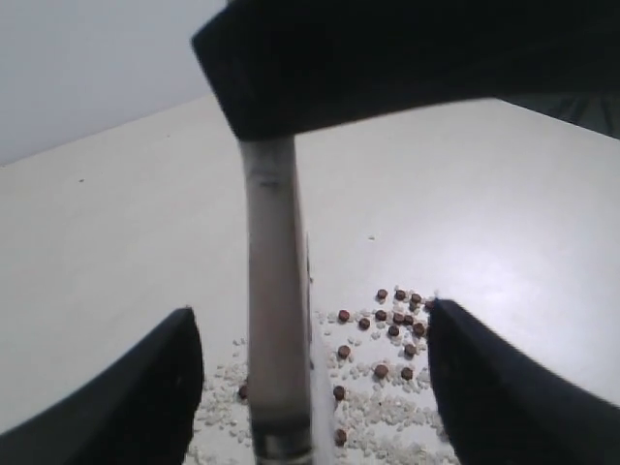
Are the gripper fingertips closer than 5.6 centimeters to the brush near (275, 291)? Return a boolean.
True
